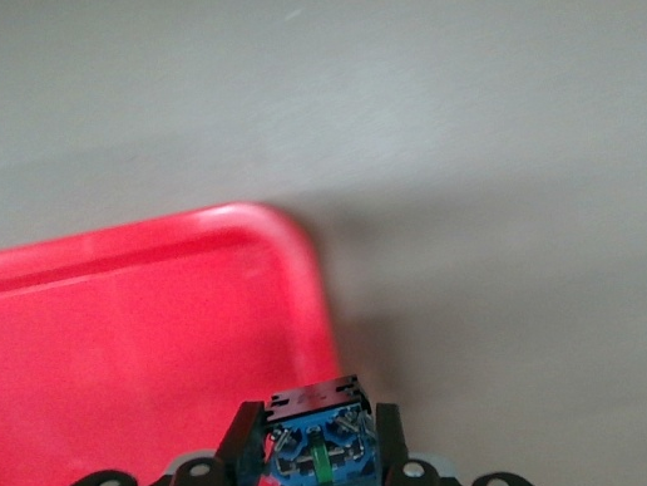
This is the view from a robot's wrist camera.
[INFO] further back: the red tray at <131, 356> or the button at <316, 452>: the red tray
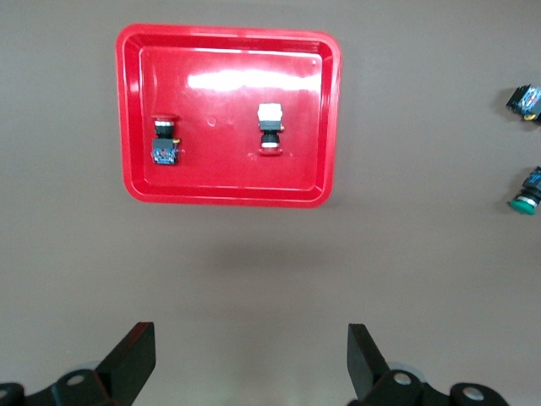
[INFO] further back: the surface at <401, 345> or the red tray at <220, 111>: the surface at <401, 345>
